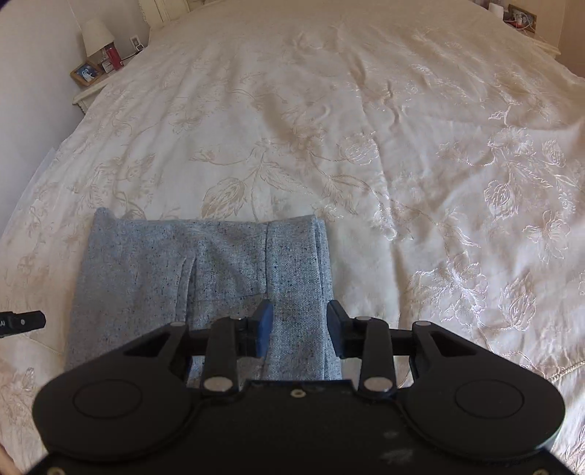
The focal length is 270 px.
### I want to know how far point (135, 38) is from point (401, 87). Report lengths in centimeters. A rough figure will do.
I'd say 187 centimeters.

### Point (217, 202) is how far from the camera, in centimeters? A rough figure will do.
Around 31 centimeters.

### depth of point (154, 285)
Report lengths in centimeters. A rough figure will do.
It's roughly 24 centimeters from the lens.

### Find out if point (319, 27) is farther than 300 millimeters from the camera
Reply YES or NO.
YES.

